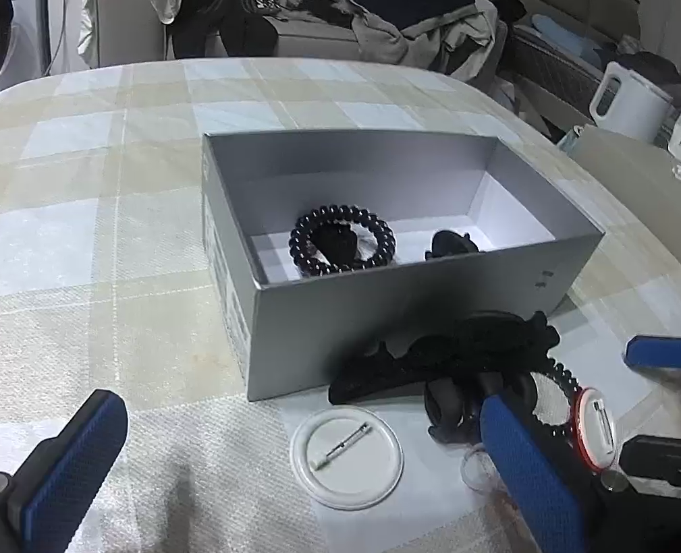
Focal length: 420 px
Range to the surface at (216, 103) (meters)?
roughly 0.36 meters
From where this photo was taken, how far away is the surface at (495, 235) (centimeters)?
roughly 26 centimeters
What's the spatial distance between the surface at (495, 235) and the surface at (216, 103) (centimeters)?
roughly 27 centimeters
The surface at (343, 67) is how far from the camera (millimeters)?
roughly 513 millimeters
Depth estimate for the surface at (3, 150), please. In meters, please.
roughly 0.25 meters
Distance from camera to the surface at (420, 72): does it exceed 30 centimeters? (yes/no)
yes
